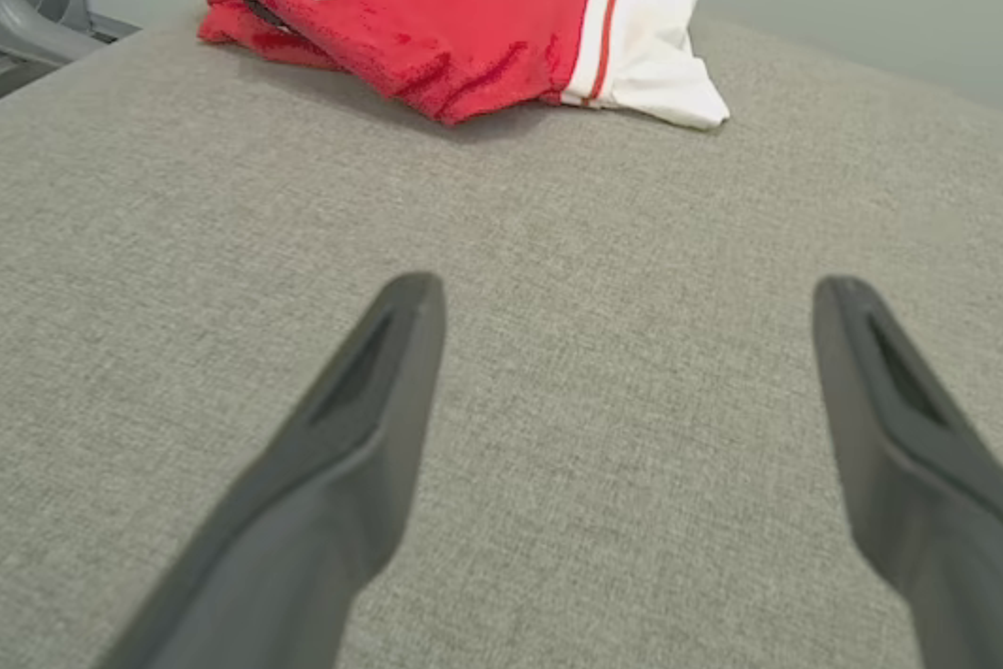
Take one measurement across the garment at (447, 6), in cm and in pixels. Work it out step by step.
Physical size ≈ 20.4 cm
Edges: (209, 2), (691, 12)
Size in pixels = √((691 − 209)² + (12 − 2)²) = 482 px
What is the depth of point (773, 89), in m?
0.420
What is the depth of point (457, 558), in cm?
20.4
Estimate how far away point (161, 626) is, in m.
0.063
